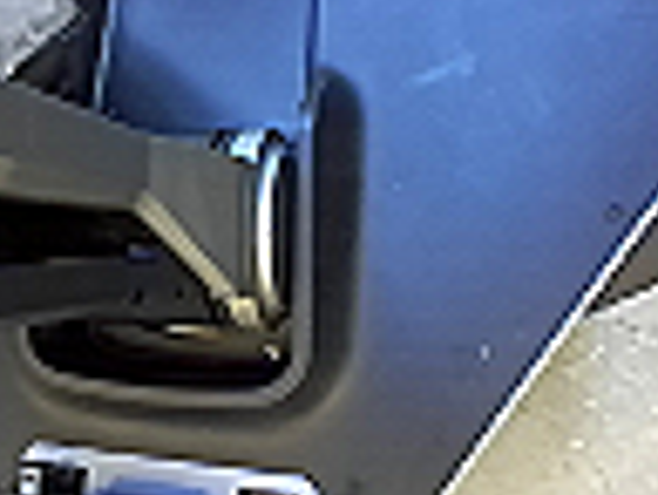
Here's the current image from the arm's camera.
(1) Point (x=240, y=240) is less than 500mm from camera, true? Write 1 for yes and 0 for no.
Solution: 1
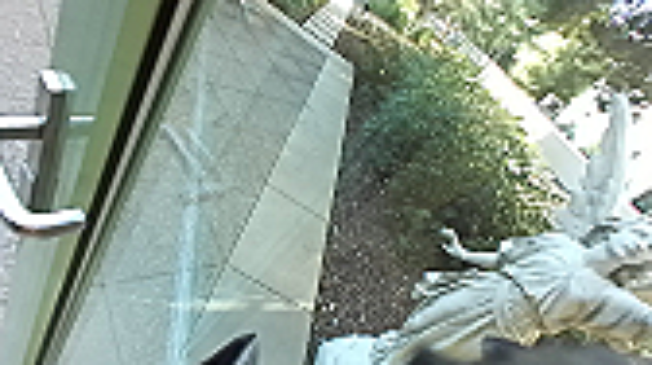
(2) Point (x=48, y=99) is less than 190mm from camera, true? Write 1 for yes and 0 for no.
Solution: 0
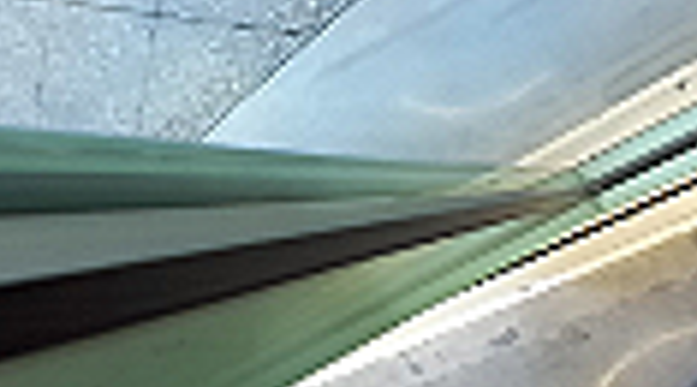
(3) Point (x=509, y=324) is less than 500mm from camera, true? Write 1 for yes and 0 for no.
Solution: 0
